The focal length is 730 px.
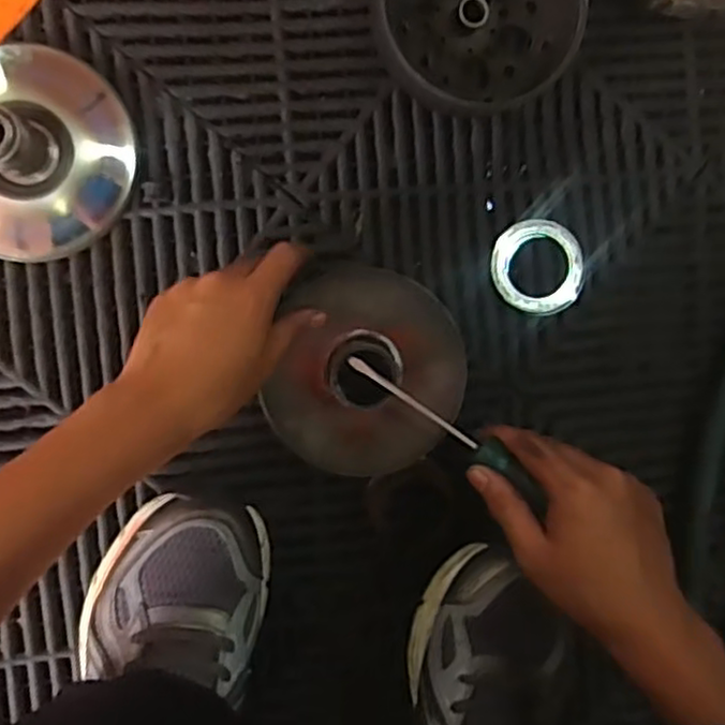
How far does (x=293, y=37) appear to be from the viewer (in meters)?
0.473

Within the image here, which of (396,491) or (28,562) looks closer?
(28,562)

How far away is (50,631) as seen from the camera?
1.640 ft

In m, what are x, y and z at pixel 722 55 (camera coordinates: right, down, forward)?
(0.249, -0.213, 0.497)

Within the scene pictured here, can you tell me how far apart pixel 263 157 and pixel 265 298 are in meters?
0.118

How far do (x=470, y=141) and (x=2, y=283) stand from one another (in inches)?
12.72

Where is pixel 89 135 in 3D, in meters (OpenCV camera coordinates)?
(-0.172, -0.143, 0.450)

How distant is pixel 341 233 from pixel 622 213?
197mm

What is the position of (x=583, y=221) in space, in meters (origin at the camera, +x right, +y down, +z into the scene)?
(0.154, -0.099, 0.508)

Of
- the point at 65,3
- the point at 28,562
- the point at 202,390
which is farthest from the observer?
the point at 65,3

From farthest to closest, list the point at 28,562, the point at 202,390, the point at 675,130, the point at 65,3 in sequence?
the point at 675,130
the point at 65,3
the point at 202,390
the point at 28,562

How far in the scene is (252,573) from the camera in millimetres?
463

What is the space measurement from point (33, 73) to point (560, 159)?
1.148 feet

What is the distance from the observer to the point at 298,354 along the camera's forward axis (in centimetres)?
48.4

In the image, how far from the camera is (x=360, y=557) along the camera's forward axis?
0.514 m

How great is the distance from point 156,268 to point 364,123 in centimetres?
16.9

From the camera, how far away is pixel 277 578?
0.508 meters

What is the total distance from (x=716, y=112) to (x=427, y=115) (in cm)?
20.8

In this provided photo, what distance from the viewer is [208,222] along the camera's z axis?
1.574ft

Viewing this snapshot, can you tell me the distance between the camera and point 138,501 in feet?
1.614

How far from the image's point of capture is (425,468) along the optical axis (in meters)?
0.501

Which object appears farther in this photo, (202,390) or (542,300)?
(542,300)

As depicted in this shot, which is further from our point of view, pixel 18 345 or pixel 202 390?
pixel 18 345
